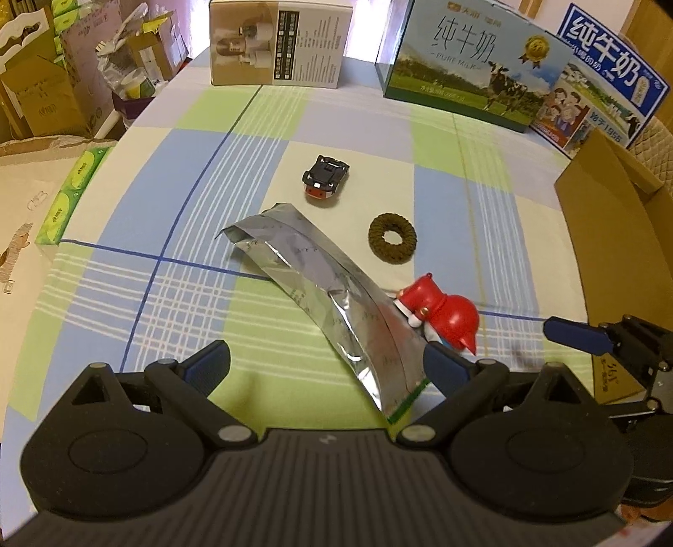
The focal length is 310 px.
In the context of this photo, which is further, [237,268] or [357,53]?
[357,53]

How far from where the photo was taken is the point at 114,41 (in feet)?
1.84

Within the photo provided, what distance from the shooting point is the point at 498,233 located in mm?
310

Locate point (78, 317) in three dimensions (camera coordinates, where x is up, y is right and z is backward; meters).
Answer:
(-0.041, -0.208, -0.199)

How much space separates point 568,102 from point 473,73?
221 mm

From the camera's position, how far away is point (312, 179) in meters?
0.27

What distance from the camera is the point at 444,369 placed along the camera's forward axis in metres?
0.11

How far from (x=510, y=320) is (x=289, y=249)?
0.21 m

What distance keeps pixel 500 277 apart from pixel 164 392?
30.2 cm

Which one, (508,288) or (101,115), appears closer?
(508,288)

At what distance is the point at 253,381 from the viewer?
0.20 meters

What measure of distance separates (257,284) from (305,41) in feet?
1.04

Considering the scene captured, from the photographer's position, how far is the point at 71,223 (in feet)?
0.78

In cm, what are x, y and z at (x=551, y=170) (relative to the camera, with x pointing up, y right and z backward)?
(16.3, 36.9, -40.6)

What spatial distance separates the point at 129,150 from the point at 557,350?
0.52m

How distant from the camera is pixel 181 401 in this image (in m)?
0.07

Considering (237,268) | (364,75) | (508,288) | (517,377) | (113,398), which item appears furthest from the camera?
(364,75)

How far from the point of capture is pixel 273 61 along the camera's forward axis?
0.35m

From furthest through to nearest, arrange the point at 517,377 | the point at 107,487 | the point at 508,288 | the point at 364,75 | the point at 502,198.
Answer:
the point at 364,75 → the point at 502,198 → the point at 508,288 → the point at 517,377 → the point at 107,487

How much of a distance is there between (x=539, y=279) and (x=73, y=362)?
1.482 ft

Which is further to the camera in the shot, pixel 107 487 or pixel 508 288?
pixel 508 288

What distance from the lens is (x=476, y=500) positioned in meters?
0.04

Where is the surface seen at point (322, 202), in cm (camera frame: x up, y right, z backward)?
(6.3, -0.5, -29.2)
